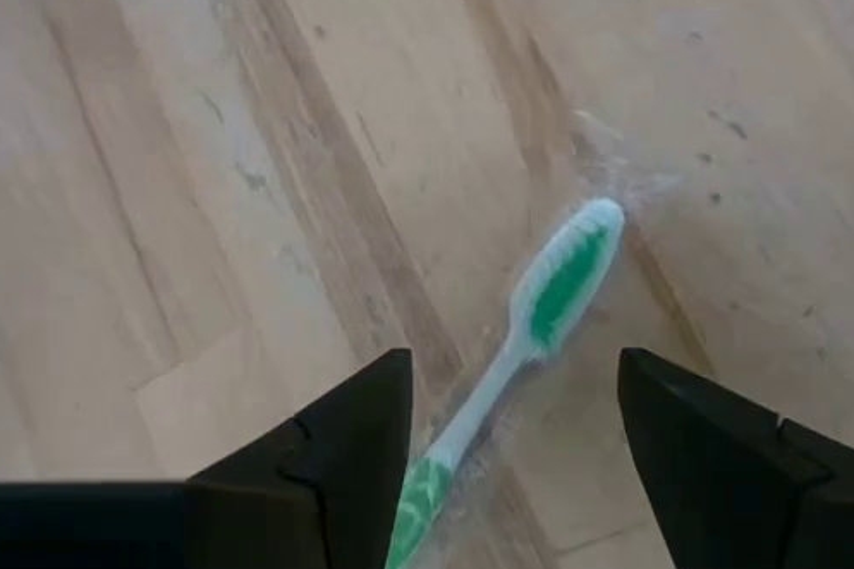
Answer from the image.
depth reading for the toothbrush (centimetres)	10.9
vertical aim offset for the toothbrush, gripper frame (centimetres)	up: 1.8
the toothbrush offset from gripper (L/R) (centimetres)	right: 1.0
